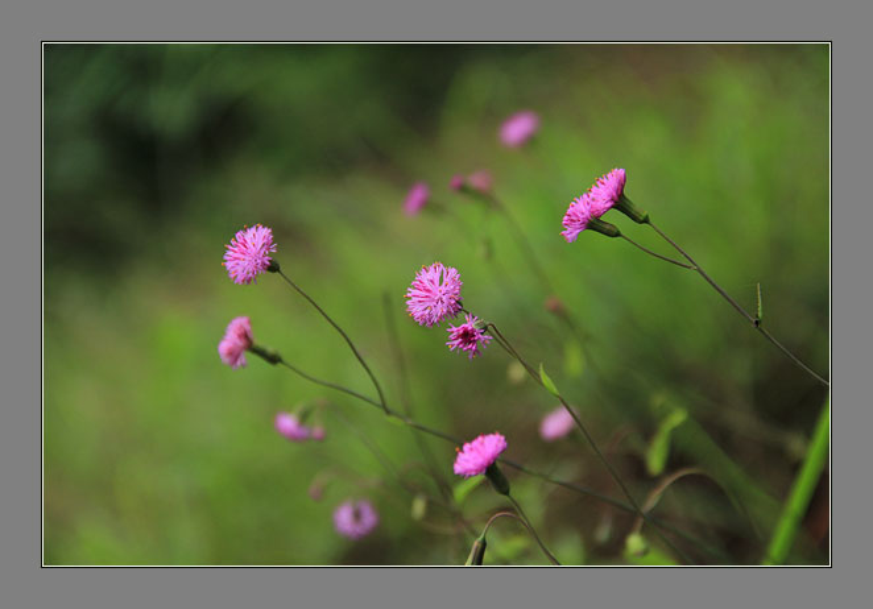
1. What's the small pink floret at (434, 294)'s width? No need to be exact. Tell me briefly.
Roughly 12 millimetres.
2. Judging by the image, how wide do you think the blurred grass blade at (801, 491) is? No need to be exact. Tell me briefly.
Looks like 5 millimetres.
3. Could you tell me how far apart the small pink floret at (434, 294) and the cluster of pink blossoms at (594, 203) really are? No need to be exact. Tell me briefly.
Somewhere around 37 millimetres.
